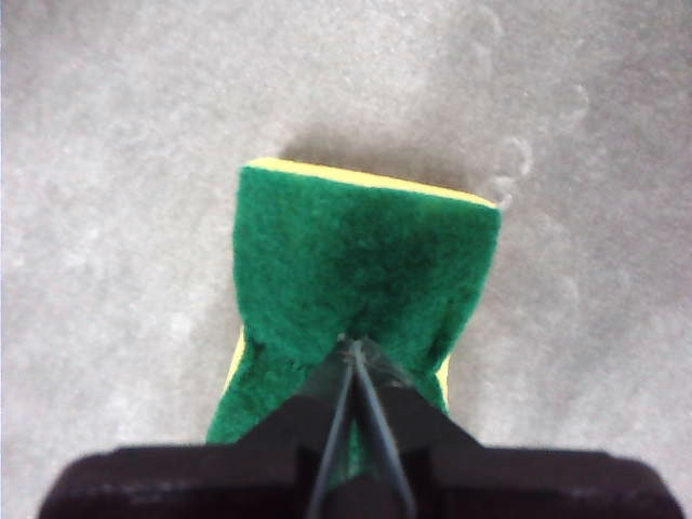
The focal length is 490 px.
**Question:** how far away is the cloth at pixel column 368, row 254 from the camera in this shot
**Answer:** 0.132 m

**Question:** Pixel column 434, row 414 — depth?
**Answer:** 0.091 m

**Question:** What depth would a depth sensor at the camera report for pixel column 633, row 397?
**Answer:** 0.158 m

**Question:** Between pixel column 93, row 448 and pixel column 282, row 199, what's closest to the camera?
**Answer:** pixel column 282, row 199

